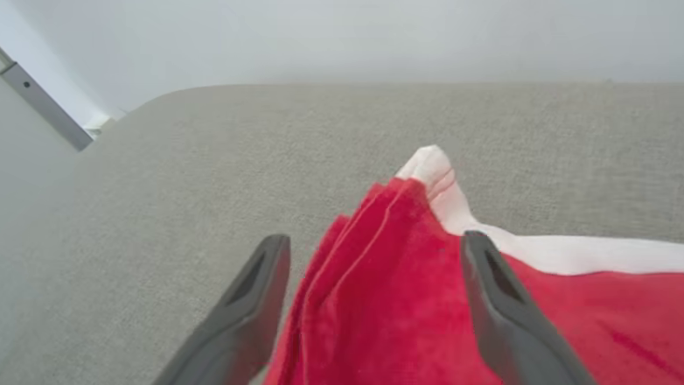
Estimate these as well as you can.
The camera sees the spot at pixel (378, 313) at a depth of 151 mm.
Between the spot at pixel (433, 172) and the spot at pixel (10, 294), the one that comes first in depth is the spot at pixel (433, 172).
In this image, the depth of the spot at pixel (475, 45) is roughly 473 mm.
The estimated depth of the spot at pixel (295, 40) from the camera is 612 mm.
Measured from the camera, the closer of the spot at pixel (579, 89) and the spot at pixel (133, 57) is the spot at pixel (579, 89).
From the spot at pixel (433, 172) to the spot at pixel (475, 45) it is 363 mm.
